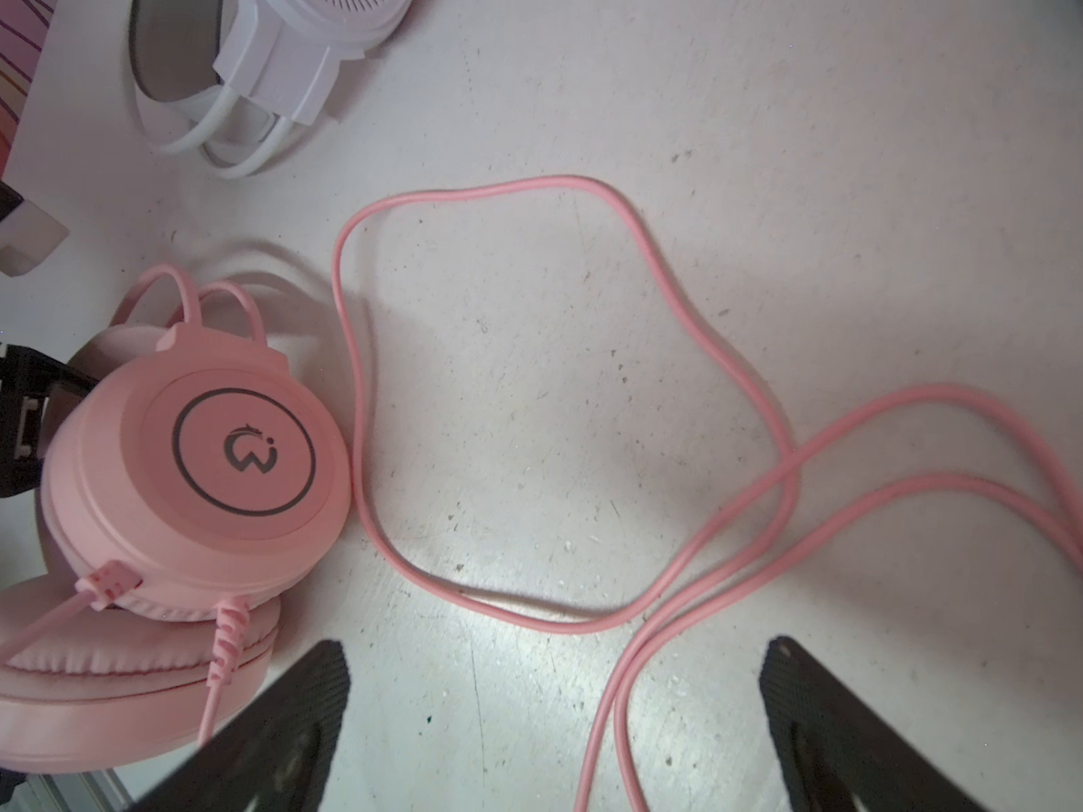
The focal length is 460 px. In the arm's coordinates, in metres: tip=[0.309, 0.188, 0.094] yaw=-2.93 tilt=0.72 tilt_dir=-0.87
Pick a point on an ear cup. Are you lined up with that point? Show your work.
Ear cup: at (95, 700)
Going straight down, the gripper lands at: (634, 581)
Gap right in the picture ≈ -0.172 m
Gap up in the picture ≈ -0.036 m
Picture right, in the arm's axes = (cos(yaw), sin(yaw)) = (cos(-2.93), sin(-2.93)) = (-0.978, -0.210)
Picture up, in the arm's axes = (-sin(yaw), cos(yaw)) = (0.210, -0.978)
Move = gap right × picture right + gap up × picture up = -0.172 × (-0.978, -0.210) + (-0.036) × (0.210, -0.978) = (0.161, 0.071) m
Target = tip + move = (0.309, 0.188) + (0.161, 0.071) = (0.470, 0.259) m
Length of the move = √(0.161² + 0.071²) = 0.176 m
Lined up (within 0.02 m)? 0.176 ≥ 0.02, so no
